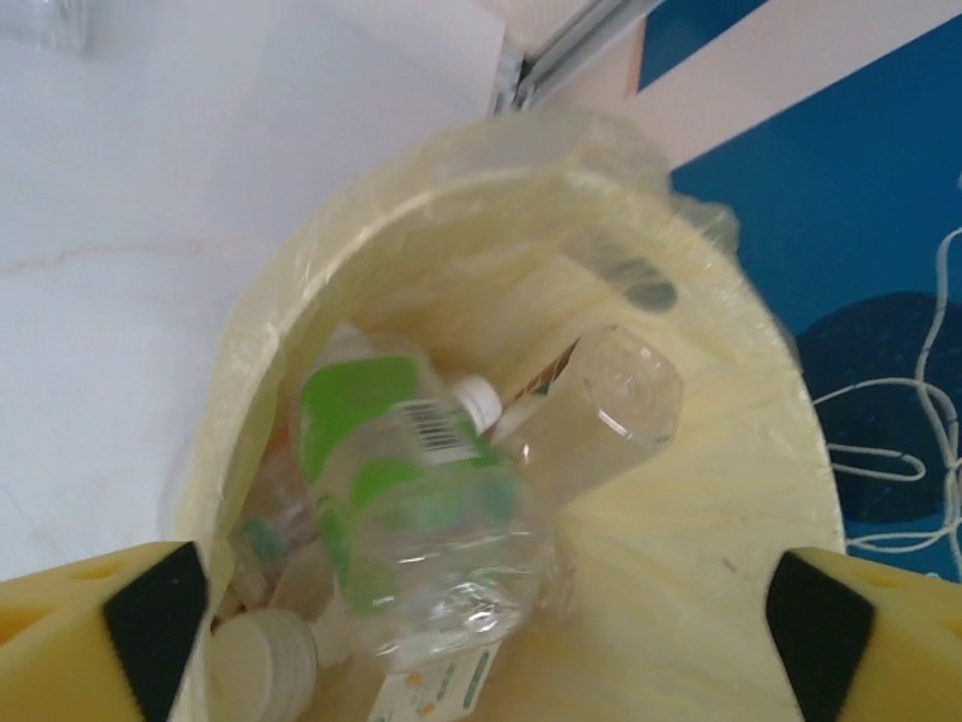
tcp to the bin near x=450, y=182 along the approach axis, how far
Report lengths in inches. Use a full sentence.
Answer:
Looking down the gripper's axis, the fingertips are behind the bin near x=450, y=182 by 4.4 in.
left or right of the gripper, the bin near x=450, y=182? Use a full sentence.
Answer:
The bin near x=450, y=182 lies to the gripper's left.
Which vertical way does the arm shift, in its camera's picture, to aim straight at the bin near x=450, y=182? Use a full sentence.
Answer:
For pointing at the bin near x=450, y=182, the required shift in the wrist image is up.
